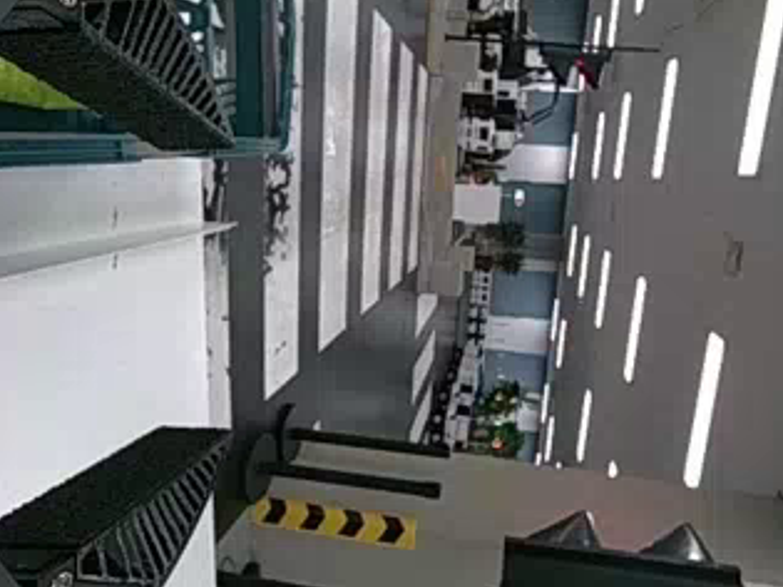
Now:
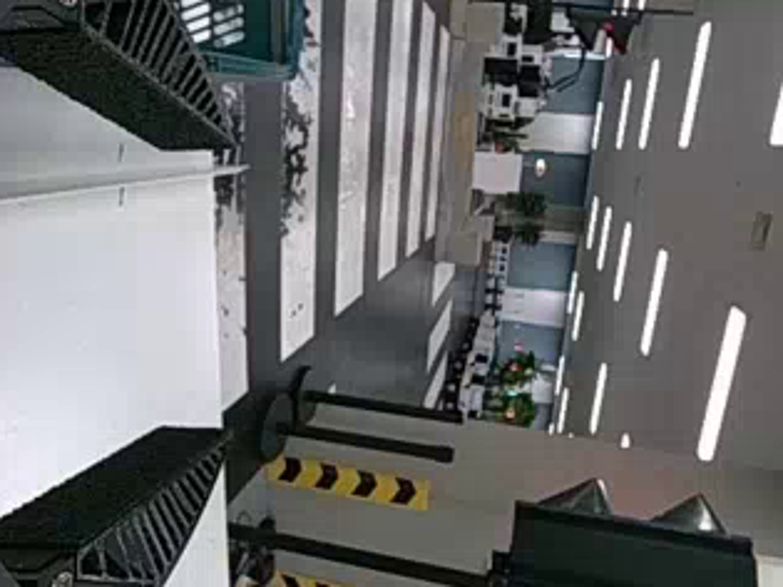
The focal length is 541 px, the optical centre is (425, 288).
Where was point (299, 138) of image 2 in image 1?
[281, 177]
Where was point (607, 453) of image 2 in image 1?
[594, 484]
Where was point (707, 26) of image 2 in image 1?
[673, 62]
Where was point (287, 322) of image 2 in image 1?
[270, 359]
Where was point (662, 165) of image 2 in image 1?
[637, 195]
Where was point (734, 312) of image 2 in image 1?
[713, 337]
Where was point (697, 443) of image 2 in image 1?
[683, 471]
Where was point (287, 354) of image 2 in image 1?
[270, 392]
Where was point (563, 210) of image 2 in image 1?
[542, 238]
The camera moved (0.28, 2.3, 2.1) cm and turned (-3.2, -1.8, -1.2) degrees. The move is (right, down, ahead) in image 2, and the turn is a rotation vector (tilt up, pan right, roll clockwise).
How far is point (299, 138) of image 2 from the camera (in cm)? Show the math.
In image 1: (281, 177)
Lens distortion: small
With the camera's turn undone = (281, 177) rotated by (3.2, 1.8, 1.2) degrees = (300, 143)
Disparity in y = 143 - 138 = 5 px, too small to triangulate
Depth: about 251.6 cm
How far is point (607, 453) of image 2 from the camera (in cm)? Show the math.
In image 1: (594, 484)
Lens distortion: small
With the camera's turn undone = (594, 484) rotated by (3.2, 1.8, 1.2) degrees = (606, 456)
Disparity in y = 456 - 453 = 3 px, too small to triangulate
Depth: about 298.2 cm
